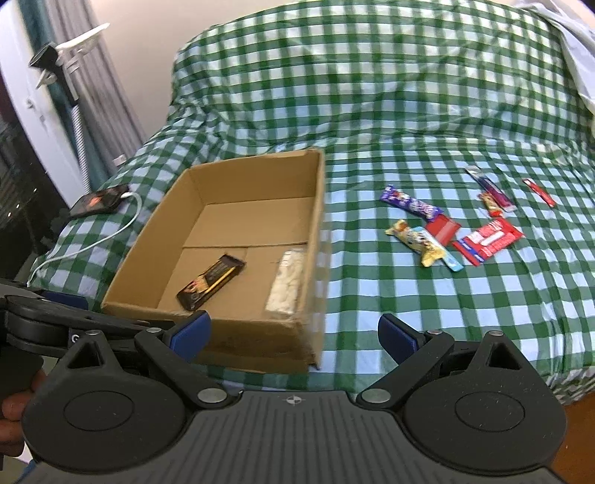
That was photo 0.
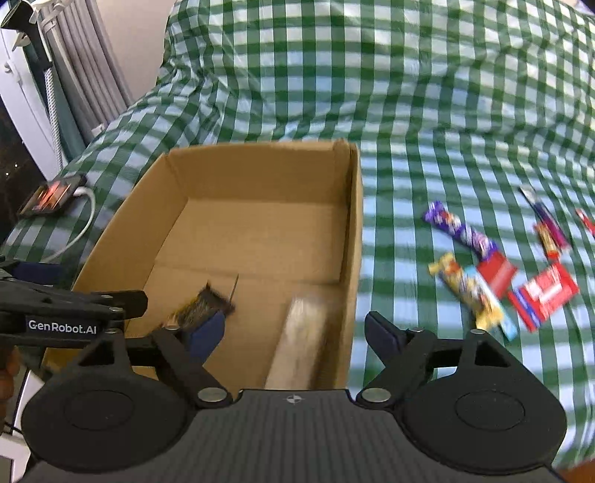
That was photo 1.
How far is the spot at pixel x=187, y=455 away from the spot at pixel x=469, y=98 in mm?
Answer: roughly 653 millimeters
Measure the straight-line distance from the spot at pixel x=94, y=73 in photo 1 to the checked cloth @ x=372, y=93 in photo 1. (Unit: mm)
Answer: About 878 millimeters, straight-line.
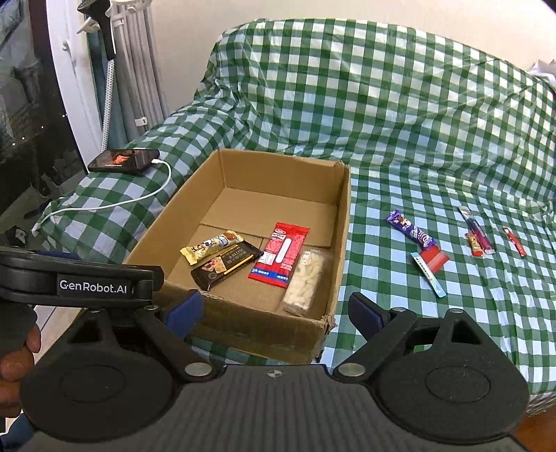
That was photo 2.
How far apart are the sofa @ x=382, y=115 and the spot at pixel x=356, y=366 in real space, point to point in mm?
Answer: Straight line: 744 millimeters.
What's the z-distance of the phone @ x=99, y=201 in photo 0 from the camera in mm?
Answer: It's 445 millimeters away.
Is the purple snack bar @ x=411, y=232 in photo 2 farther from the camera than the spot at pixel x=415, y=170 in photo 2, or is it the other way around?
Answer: The spot at pixel x=415, y=170 in photo 2 is deeper.
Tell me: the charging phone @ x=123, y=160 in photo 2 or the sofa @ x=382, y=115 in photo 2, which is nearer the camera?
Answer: Pretty sure it's the charging phone.
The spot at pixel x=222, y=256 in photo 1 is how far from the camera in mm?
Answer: Its depth is about 363 millimeters.
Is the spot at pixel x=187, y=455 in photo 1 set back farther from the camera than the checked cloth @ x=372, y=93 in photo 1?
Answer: Nope.
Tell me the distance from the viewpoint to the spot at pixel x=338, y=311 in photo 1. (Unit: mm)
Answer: Maybe 269 millimeters.
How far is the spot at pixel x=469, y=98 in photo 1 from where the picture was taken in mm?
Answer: Somewhere near 435 millimeters.
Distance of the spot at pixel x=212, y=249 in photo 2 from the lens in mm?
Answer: It's about 434 millimeters away.
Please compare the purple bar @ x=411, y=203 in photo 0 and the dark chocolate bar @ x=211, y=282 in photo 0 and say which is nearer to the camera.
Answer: The dark chocolate bar.
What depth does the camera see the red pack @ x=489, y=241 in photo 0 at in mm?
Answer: 393 millimeters or so.
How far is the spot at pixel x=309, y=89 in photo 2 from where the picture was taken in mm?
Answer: Roughly 673 millimeters from the viewpoint.
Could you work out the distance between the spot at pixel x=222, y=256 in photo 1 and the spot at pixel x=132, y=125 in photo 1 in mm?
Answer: Estimated: 317 millimeters.
